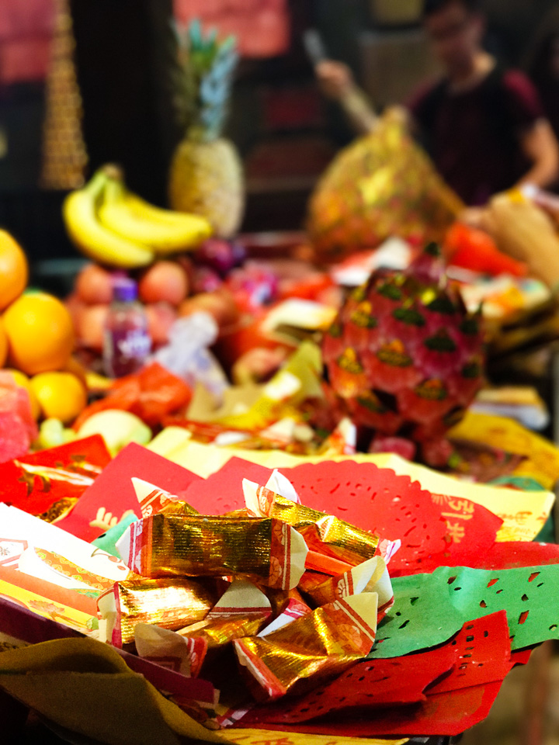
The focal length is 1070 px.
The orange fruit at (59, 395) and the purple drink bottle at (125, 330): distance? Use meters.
About 0.265 m.
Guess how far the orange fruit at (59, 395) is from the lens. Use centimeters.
About 100.8 cm.
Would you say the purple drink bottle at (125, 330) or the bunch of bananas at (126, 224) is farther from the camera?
The bunch of bananas.
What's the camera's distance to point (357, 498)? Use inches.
About 30.9 in.
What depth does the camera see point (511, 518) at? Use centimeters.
About 81.2 cm.
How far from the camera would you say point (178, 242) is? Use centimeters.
About 145.4 cm.
